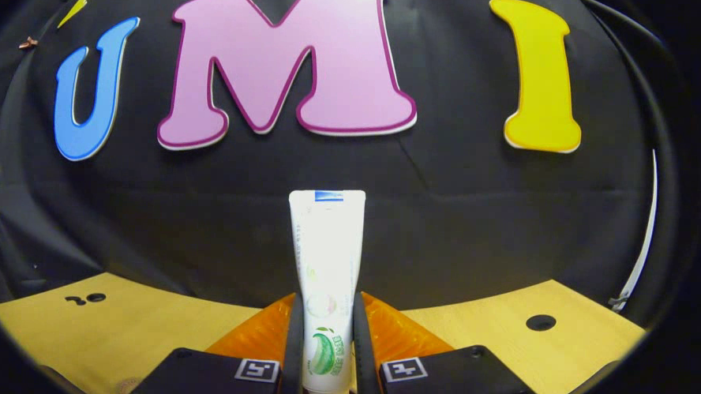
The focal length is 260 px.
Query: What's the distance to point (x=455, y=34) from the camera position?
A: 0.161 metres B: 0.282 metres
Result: B
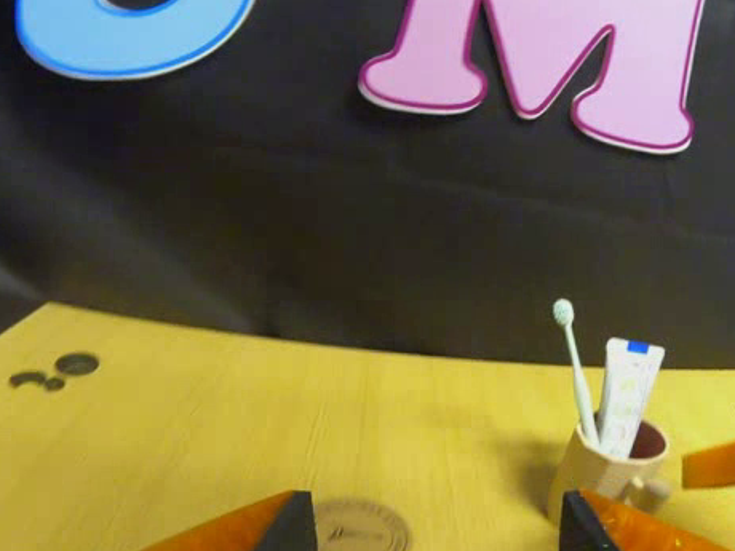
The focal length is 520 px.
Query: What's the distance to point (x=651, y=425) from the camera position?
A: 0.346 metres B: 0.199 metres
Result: A
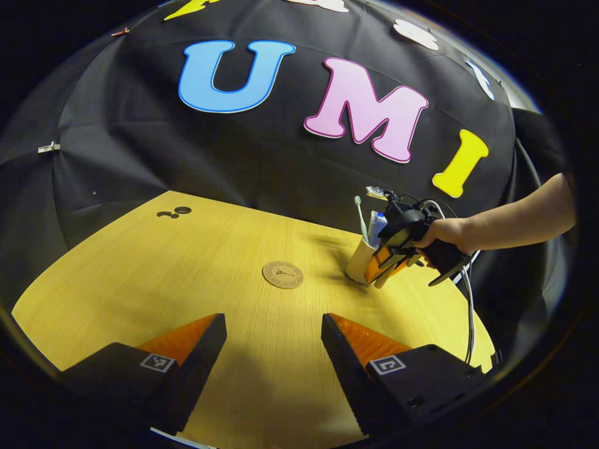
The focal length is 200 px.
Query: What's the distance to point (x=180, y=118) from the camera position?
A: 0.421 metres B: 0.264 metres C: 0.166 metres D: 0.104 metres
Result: A
